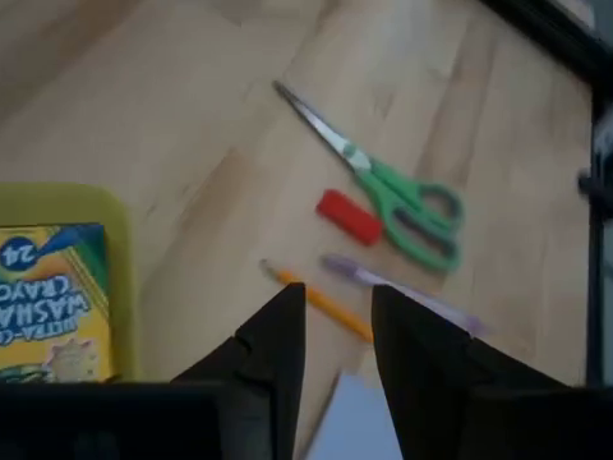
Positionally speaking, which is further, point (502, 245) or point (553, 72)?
point (553, 72)

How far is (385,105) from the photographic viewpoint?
1.188ft

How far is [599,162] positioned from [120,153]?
50.8 centimetres

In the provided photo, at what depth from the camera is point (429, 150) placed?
0.36 m

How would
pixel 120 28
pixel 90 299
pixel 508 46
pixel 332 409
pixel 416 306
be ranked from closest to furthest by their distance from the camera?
pixel 416 306, pixel 90 299, pixel 332 409, pixel 120 28, pixel 508 46

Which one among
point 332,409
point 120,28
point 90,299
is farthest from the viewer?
point 120,28

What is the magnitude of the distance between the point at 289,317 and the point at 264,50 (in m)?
0.30

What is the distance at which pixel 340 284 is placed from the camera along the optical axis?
0.28 metres

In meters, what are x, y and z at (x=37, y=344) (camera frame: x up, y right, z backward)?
(-0.048, -0.113, -0.171)

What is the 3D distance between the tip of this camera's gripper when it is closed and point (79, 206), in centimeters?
15.1

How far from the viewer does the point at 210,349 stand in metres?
0.23

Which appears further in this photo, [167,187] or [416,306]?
[167,187]

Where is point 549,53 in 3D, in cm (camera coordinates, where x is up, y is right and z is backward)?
(22.8, 31.4, -53.2)

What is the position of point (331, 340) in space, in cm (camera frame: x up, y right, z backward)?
(-7.0, 1.6, -26.0)

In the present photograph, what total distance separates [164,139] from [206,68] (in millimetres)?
71

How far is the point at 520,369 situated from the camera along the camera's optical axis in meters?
0.06

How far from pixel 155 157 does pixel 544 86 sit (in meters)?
0.46

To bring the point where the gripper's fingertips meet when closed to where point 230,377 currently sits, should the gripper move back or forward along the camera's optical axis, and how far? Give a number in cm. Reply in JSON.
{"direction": "back", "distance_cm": 5.0}

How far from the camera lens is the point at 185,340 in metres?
0.23

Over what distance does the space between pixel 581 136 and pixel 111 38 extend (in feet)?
1.65

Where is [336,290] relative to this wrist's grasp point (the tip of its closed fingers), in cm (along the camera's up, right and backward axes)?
(-2.0, 1.0, -16.5)

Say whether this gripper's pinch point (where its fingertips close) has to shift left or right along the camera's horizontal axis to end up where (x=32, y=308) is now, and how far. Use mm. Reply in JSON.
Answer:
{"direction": "left", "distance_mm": 128}

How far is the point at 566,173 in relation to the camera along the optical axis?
44.2 cm

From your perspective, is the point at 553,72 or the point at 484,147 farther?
the point at 553,72

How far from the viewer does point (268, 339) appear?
0.07m

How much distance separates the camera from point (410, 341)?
76 mm

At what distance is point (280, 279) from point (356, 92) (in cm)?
18.5
